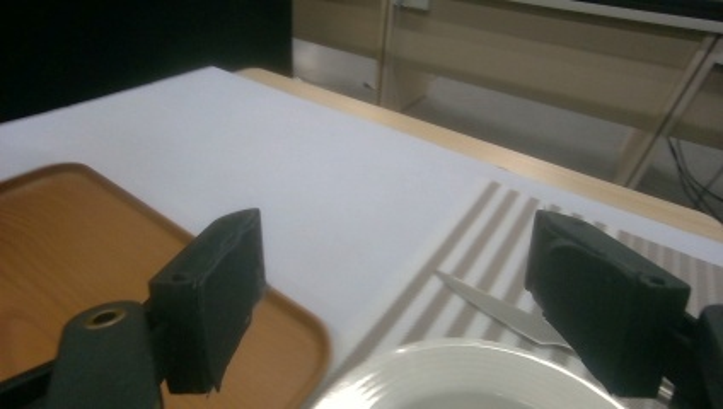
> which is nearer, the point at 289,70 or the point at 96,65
the point at 96,65
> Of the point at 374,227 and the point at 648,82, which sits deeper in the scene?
the point at 648,82
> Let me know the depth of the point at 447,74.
171 centimeters
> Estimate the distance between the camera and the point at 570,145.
164 centimeters
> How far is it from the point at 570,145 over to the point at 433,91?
67 centimeters
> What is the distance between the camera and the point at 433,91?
183 centimeters
